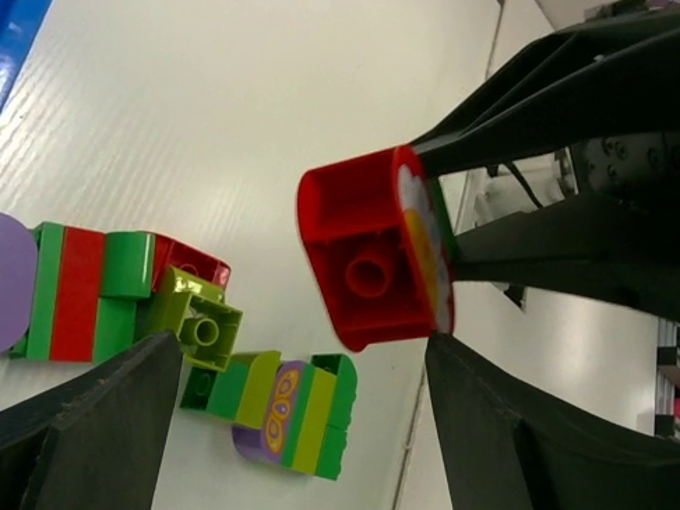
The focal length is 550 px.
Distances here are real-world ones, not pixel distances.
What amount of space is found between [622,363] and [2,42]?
77.3cm

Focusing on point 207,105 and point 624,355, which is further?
point 624,355

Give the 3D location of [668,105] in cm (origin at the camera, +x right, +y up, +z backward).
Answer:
(7.4, 3.4, -12.6)

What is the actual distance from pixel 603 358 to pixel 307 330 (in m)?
0.49

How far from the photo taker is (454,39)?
577 mm

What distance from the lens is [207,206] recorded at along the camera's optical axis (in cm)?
34.3

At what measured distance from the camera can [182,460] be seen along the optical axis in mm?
305

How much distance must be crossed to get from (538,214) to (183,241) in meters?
0.21

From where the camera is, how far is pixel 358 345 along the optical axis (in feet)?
0.57

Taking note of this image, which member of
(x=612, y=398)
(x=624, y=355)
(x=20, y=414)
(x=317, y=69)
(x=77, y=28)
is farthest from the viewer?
(x=624, y=355)

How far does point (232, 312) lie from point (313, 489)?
162mm

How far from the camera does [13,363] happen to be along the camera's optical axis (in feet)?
0.84

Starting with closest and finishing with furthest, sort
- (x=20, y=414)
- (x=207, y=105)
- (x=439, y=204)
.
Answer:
(x=20, y=414)
(x=439, y=204)
(x=207, y=105)

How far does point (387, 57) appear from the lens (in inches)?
19.46

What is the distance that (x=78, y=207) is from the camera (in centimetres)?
28.9

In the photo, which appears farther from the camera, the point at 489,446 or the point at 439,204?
the point at 439,204

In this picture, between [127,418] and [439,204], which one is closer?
[127,418]

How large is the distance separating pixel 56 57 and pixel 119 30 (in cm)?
4.4

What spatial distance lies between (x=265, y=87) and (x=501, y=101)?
0.814ft

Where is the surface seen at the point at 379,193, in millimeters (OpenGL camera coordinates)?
(11, 18, -159)

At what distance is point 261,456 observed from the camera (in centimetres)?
31.2

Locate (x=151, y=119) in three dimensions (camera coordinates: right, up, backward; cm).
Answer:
(-11.3, 8.1, -32.7)

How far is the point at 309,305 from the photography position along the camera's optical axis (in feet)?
1.27
